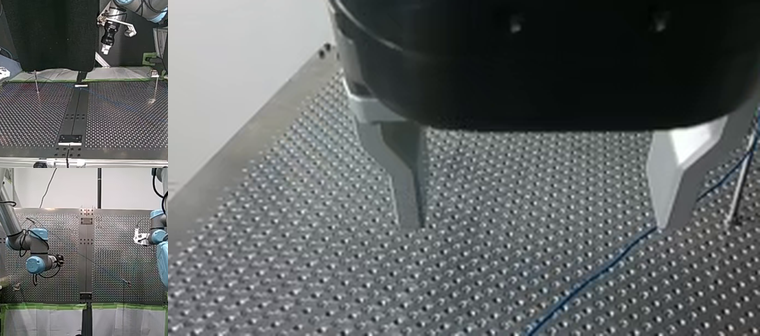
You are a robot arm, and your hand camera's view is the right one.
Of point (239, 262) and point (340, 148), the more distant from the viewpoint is point (340, 148).
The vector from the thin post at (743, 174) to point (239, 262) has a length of 500 millimetres.
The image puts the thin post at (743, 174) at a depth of 665 millimetres.
